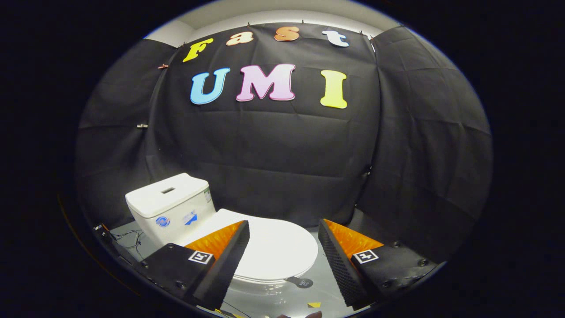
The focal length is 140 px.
[INFO] measured depth of the white tank at 170,205 (cm): 35.6
[INFO] the spot at 214,108 depth from viewpoint (cm): 83.8
[INFO] the spot at 223,194 z-depth (cm): 101.1
